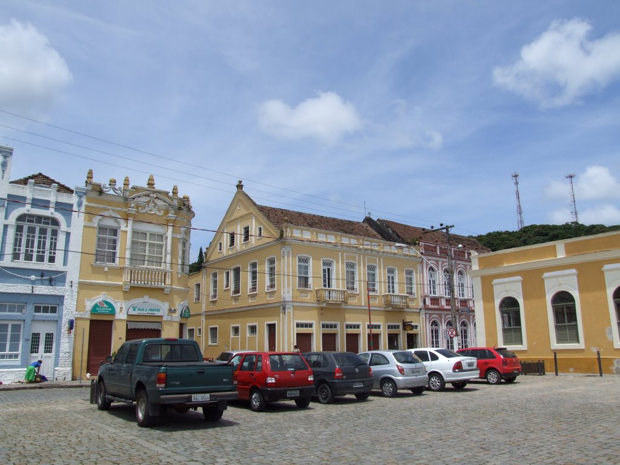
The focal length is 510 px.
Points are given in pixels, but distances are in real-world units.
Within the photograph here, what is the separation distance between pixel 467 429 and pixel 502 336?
20557mm

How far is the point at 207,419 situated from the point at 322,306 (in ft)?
69.3

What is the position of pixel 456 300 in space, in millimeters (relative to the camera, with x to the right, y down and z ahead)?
(11987, 5561, 41406)

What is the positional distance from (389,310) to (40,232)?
23.3 meters

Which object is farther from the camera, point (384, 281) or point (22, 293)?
point (384, 281)

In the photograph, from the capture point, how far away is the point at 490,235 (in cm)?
6212

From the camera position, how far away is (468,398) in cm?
1636

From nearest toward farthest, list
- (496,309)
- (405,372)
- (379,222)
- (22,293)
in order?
1. (405,372)
2. (22,293)
3. (496,309)
4. (379,222)

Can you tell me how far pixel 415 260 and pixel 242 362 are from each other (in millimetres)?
26354

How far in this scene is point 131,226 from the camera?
2564 cm

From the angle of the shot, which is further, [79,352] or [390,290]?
[390,290]

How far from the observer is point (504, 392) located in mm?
18109

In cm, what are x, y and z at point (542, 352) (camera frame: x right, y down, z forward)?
(1253, 645, 2738)

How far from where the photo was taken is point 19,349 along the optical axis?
21.9 m

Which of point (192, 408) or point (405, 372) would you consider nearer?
point (192, 408)

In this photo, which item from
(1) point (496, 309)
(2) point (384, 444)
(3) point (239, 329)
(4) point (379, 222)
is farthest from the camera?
(4) point (379, 222)

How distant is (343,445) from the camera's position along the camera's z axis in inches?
359

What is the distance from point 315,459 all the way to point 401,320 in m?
30.2

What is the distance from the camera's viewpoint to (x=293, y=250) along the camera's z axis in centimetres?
3256

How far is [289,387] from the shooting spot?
14031 mm

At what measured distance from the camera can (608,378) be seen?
22391mm

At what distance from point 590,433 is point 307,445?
5.46 metres

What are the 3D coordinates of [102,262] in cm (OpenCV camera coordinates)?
(-1012, 146, 2475)
